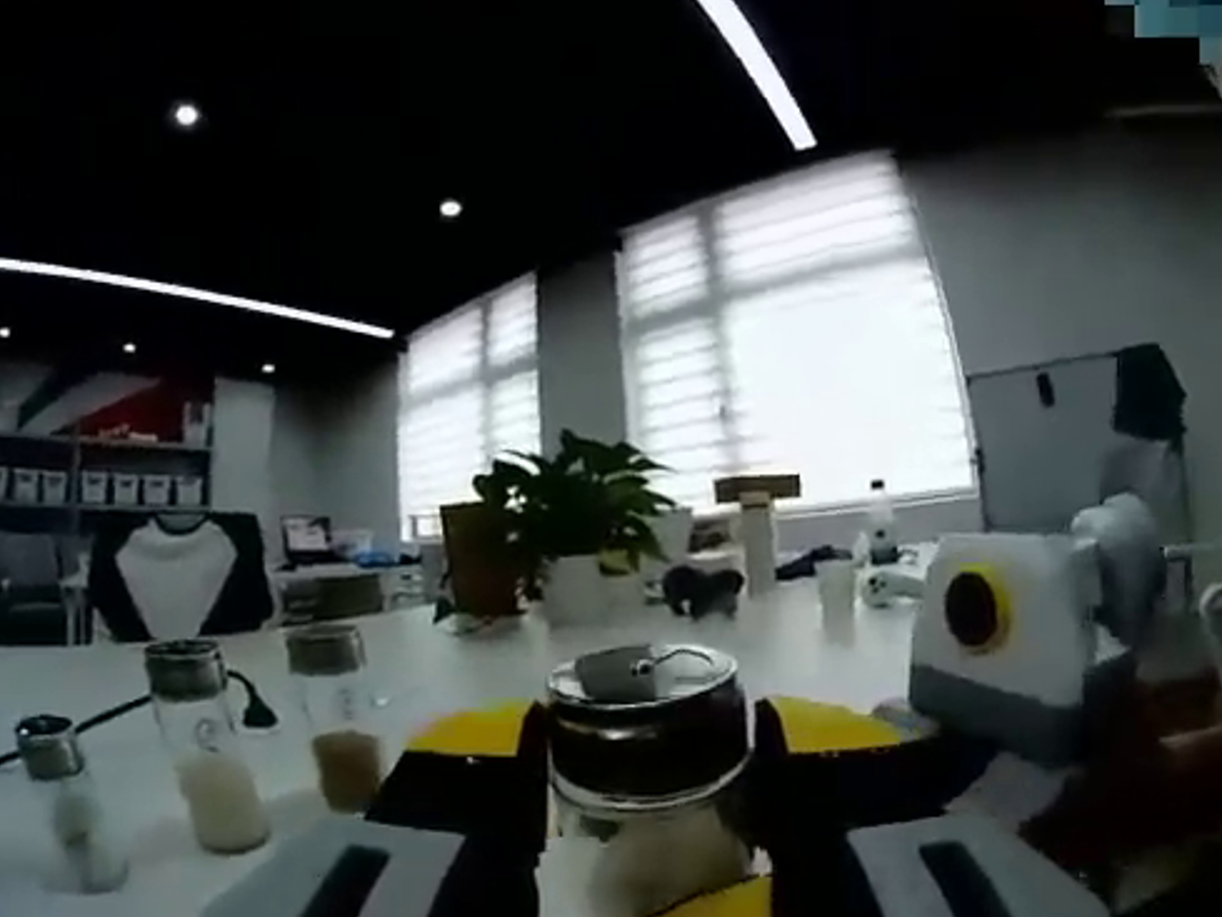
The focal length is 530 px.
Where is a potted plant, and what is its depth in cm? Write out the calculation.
Position in the image: (576, 513)
Opposite edges: (511, 556), (652, 491)
Size in pixels = √((652 - 511)² + (556 - 491)²) = 155 px
Actual size ≈ 29.5 cm
Distance = focal length × actual size / size in pixels = 530 × 29.5 / 155 = 100.9 cm
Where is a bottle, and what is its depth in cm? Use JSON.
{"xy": [326, 650], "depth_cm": 26.2}
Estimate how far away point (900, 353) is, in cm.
215.9
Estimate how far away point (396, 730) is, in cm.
40.1
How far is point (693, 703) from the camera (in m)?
0.092
